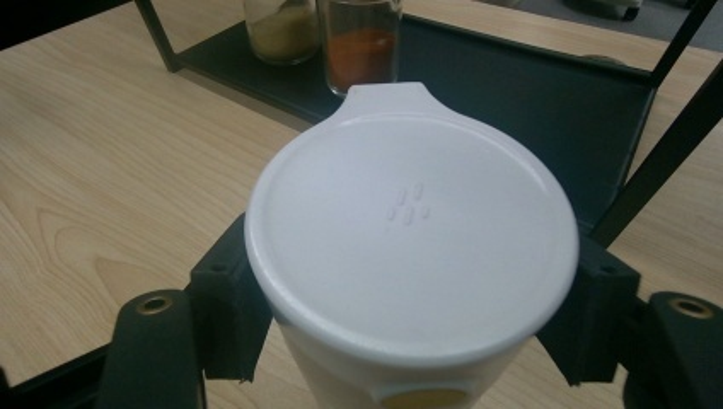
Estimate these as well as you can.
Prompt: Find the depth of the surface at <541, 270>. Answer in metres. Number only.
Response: 0.067

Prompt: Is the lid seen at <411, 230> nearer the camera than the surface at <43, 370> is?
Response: yes

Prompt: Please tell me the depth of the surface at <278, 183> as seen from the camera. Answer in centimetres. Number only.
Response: 8.2

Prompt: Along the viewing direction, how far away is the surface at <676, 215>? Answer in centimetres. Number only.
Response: 28.7

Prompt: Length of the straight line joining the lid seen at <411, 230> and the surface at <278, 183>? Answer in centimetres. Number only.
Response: 3.1

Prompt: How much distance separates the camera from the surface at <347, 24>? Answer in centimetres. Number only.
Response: 28.7

